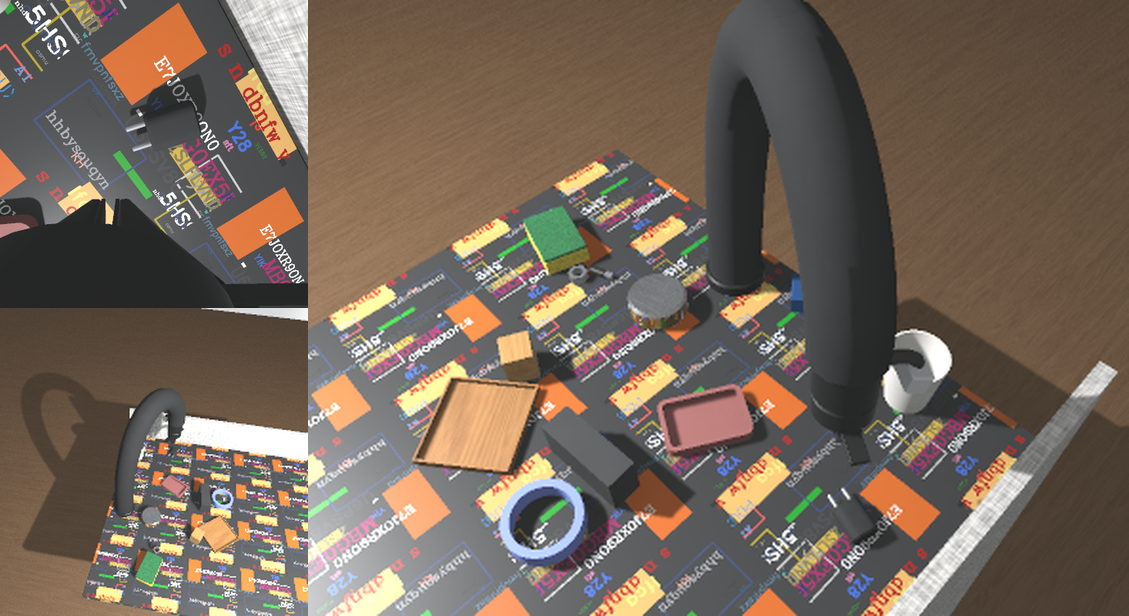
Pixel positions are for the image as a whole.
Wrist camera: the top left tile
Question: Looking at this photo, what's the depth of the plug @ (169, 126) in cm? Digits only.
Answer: 21.1

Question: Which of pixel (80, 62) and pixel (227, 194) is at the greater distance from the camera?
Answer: pixel (227, 194)

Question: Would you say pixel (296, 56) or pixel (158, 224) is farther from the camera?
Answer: pixel (158, 224)

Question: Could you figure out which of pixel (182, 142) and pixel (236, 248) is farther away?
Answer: pixel (236, 248)

